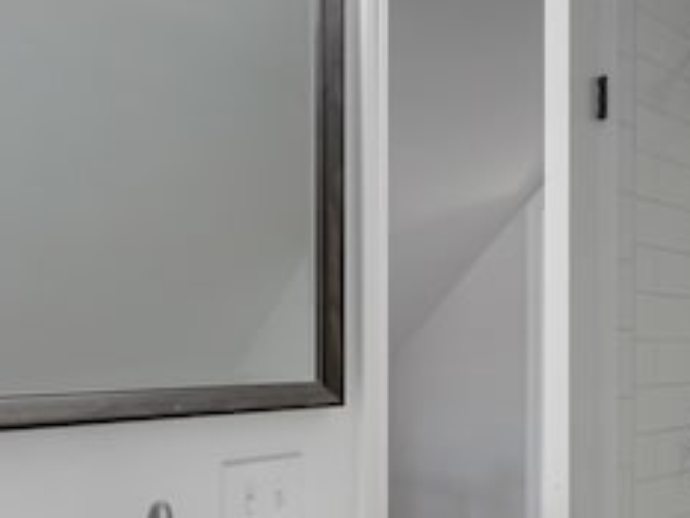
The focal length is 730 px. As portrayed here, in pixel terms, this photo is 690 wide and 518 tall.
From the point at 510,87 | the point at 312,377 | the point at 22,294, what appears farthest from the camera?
the point at 510,87

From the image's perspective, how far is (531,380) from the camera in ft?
8.69

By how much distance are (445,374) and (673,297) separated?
141 cm

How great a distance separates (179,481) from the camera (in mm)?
1027

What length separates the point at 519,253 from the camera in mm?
2734

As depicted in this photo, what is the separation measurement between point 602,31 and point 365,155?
699mm

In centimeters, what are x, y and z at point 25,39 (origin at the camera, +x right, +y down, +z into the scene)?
(-38, -26, 103)

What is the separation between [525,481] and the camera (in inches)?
104

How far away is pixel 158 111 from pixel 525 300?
1.88 m

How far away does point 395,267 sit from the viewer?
2706 mm

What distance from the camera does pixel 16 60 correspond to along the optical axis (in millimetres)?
1015

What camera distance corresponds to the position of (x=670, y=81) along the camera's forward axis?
1.77 metres

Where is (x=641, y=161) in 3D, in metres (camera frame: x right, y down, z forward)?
(0.70, -0.22, 1.65)

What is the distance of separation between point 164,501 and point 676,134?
4.81ft

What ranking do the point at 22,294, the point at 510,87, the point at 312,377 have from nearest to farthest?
the point at 22,294
the point at 312,377
the point at 510,87

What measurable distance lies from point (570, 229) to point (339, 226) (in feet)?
1.24

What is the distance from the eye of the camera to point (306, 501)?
3.69 ft

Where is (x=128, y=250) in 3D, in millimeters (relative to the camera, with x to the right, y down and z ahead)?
(-287, 0, 1072)

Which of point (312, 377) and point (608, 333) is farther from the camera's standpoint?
point (608, 333)

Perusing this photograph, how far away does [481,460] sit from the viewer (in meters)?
2.80

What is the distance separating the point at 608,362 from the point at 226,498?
2.82ft

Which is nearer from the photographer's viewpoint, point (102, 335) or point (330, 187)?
point (102, 335)

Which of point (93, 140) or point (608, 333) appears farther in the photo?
point (608, 333)
